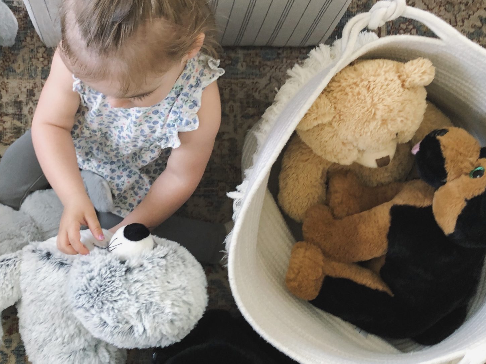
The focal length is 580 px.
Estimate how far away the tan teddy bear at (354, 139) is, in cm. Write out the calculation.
Edges: (278, 187), (450, 120)
Real size ≈ 27.1 cm
Apparent size = √((450 − 278)² + (187 − 120)²) = 185 px
Distance = focal length × real size ÷ apparent size = 580 × 27.1 ÷ 185 = 85.0 cm
